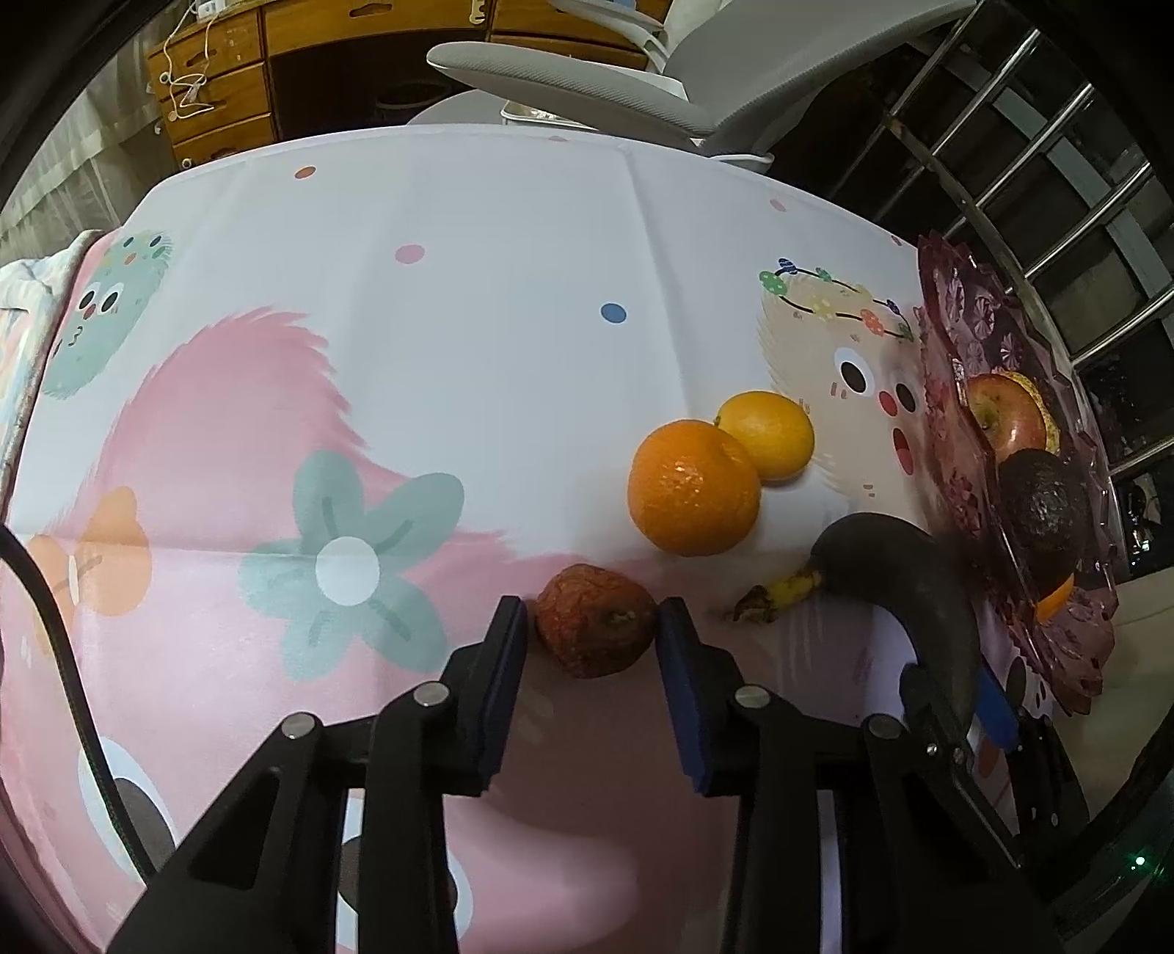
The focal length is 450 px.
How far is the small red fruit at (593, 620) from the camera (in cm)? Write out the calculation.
True span ≈ 3.0 cm
Opposite edges: (546, 585), (639, 655)
Span in the image = sqrt((639 - 546)^2 + (655 - 585)^2) = 116 px
Distance from the camera = focal length * true span / span in the image = 450 * 3.0 / 116 = 11.6 cm
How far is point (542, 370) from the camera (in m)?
0.155
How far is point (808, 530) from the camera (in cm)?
16.0
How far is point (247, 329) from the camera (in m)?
0.134
